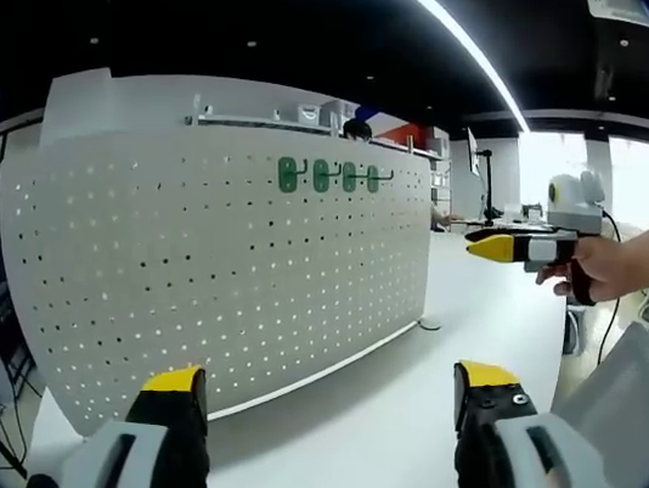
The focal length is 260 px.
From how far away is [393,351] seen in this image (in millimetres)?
455

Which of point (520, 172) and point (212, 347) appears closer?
point (212, 347)

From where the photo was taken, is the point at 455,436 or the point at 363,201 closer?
the point at 455,436

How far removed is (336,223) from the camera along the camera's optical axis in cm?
36.7

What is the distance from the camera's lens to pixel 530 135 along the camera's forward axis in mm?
3767

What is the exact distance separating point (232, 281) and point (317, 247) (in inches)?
4.93

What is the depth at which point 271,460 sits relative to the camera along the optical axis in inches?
8.61

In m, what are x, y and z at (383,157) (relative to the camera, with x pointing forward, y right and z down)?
(0.412, 0.100, -0.147)

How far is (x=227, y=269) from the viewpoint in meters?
0.28

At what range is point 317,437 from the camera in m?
0.26

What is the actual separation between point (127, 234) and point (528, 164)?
602.5 centimetres

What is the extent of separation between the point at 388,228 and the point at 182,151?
0.34 metres

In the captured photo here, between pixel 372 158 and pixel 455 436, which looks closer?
pixel 455 436

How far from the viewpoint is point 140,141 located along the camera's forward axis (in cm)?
19.7

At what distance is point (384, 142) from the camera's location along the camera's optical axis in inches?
137.97

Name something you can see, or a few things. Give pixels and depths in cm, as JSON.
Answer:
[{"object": "white pegboard", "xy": [179, 281], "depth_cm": 24.5}, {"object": "white table", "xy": [349, 438], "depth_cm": 25.6}]

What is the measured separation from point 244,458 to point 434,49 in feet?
12.03

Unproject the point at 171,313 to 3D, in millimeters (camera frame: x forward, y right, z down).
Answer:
(242, -169, 76)
